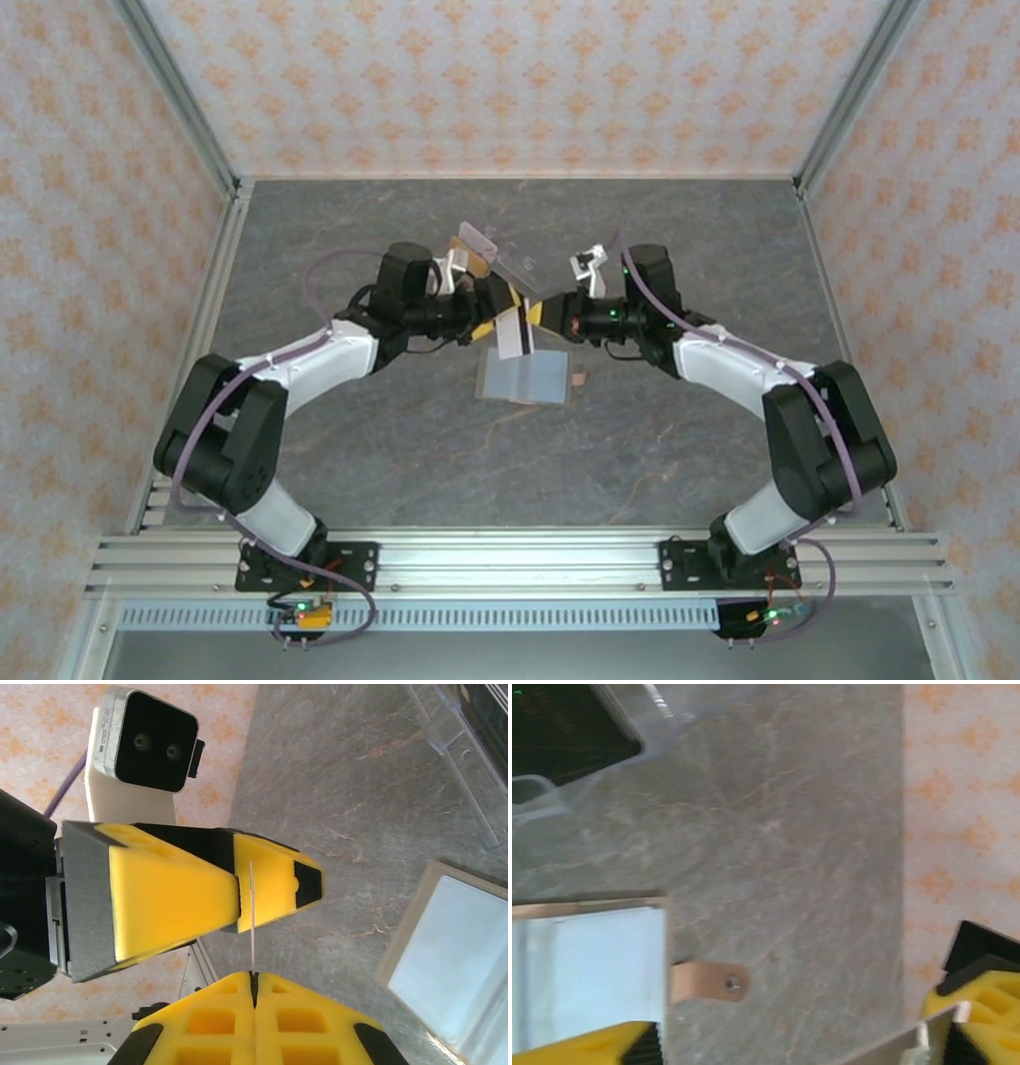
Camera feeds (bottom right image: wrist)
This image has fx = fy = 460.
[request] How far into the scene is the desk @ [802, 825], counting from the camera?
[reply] Roughly 39.1 centimetres
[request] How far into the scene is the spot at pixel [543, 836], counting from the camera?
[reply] Roughly 19.9 centimetres
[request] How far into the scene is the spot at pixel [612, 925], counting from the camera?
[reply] Roughly 22.2 centimetres
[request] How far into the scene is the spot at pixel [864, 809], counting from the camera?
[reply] Roughly 51.1 centimetres
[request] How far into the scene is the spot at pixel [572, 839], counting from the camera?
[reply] Roughly 21.1 centimetres
